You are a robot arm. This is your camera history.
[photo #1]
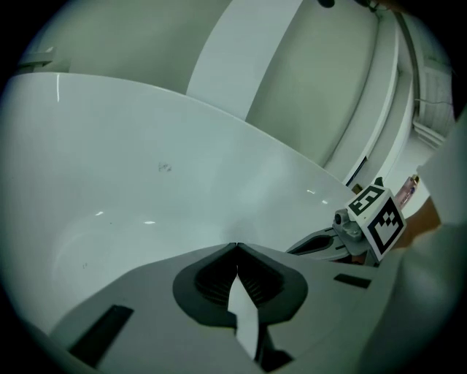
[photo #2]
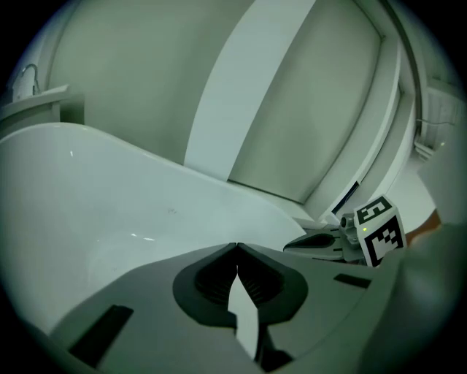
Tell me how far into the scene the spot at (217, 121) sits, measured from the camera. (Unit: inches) 15
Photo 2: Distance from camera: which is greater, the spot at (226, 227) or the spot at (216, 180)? spot at (226, 227)
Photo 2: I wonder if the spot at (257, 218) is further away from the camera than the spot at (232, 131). yes
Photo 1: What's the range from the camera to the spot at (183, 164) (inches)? 13
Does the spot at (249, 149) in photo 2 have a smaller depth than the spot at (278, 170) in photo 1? no
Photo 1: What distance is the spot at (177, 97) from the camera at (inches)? 9
